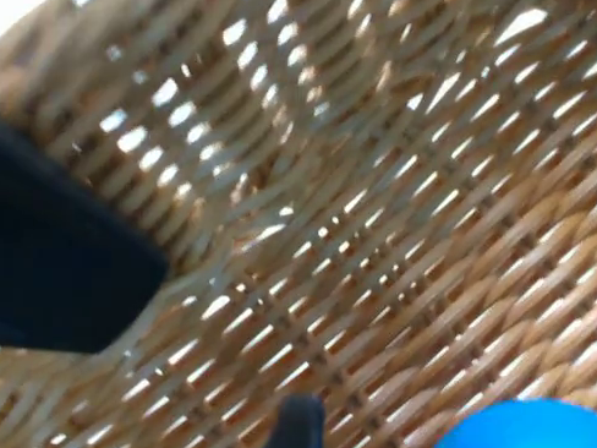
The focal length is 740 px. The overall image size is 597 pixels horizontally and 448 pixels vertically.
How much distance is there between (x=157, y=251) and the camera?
12.8 centimetres

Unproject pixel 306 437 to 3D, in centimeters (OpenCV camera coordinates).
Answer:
(0.1, 2.9, 9.9)

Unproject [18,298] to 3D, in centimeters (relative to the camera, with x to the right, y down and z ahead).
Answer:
(-4.2, 1.1, 11.2)

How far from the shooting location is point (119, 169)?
0.409ft

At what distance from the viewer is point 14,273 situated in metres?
0.109

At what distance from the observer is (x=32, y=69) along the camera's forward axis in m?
0.108

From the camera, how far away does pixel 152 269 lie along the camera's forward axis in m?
0.128

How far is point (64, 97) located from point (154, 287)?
0.036 meters

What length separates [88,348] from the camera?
0.128 metres

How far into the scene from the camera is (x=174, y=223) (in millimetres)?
141

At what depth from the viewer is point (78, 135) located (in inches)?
4.57

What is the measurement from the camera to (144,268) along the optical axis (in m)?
0.126

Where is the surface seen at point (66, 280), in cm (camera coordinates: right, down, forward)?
(-3.6, 0.9, 11.6)
